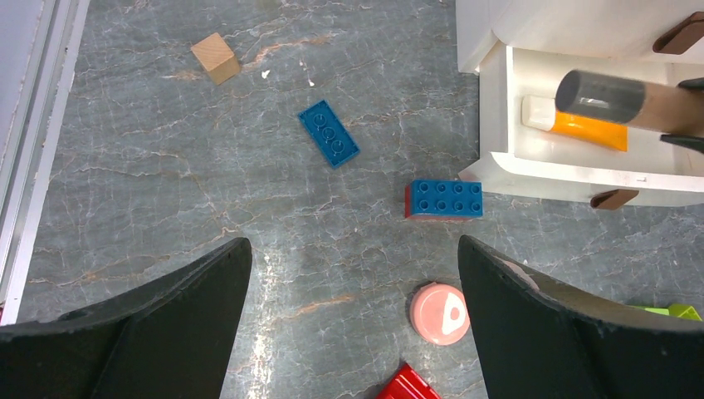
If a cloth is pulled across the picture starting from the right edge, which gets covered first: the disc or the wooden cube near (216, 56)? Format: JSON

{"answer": "the disc"}

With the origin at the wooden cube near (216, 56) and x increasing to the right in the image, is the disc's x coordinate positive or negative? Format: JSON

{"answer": "positive"}

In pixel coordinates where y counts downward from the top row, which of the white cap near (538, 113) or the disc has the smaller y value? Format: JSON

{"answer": "the white cap"}

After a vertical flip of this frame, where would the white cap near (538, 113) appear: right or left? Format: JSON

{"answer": "right"}

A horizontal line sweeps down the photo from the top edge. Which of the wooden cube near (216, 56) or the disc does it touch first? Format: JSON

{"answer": "the wooden cube"}

